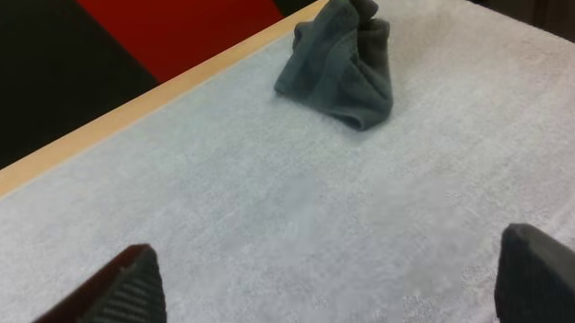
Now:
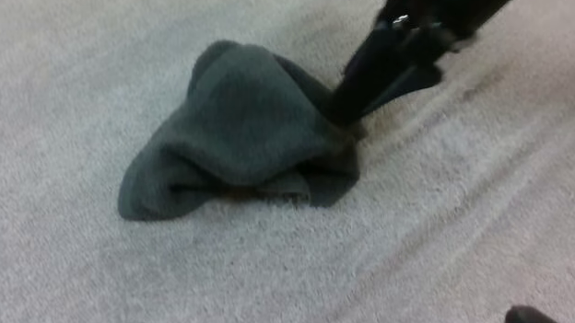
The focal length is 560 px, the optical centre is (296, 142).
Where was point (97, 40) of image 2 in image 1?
[223, 200]
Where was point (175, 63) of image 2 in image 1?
[293, 216]
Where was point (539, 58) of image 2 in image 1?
out of view
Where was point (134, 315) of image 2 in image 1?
out of view
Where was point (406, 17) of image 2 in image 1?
moved
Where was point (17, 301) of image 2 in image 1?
out of view
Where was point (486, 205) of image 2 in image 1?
out of view
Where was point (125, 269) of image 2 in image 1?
out of view
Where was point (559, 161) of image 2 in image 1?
out of view
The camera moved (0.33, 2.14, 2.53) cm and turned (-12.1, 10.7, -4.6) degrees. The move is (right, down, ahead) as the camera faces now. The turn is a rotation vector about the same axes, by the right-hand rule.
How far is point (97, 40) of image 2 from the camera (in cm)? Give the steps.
Same point in image 1: (223, 200)
Lens distortion: small
Corrected for the turn = (223, 200) rotated by (12.1, -10.7, 4.6) degrees = (112, 70)
Shift in y = 70 - 40 = 30 px
Pixels from centre = 70 - 142 = -72 px
Depth = (focal length × move down - pixels from centre × move ahead) / shift = (560 × 2.14 - (-72) × 2.53) / 30 = (1198.4 - (-182.16)) / 30 = 1380.56 / 30 = 46.0 cm
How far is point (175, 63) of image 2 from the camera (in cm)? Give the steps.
Same point in image 1: (293, 216)
Lens distortion: small
Corrected for the turn = (293, 216) rotated by (12.1, -10.7, 4.6) degrees = (186, 93)
Shift in y = 93 - 63 = 30 px
Pixels from centre = 93 - 142 = -49 px
Depth = (focal length × move down - pixels from centre × move ahead) / shift = (560 × 2.14 - (-49) × 2.53) / 30 = (1198.4 - (-123.97)) / 30 = 1322.37 / 30 = 44.1 cm
